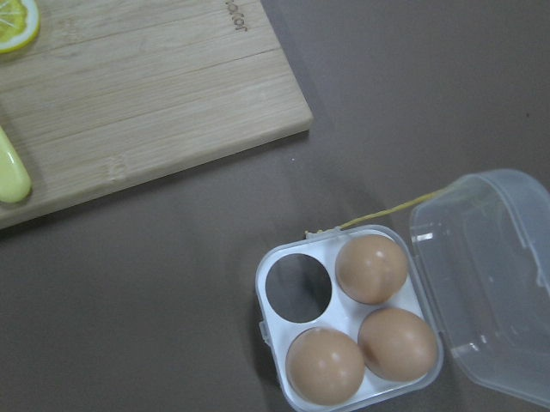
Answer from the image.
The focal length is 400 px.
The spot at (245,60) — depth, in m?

Estimated at 0.301 meters.

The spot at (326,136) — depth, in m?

Estimated at 0.312 meters.

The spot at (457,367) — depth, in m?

Estimated at 0.279 meters.

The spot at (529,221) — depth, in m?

Estimated at 0.156 meters.

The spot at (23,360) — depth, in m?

Estimated at 0.245 meters.

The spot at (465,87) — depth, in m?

Estimated at 0.342 meters.

